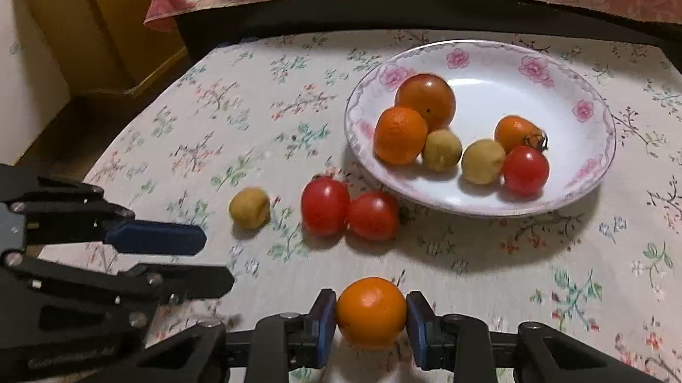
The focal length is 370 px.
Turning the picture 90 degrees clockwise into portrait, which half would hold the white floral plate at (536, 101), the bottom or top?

bottom

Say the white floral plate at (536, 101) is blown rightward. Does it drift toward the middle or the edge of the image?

the edge

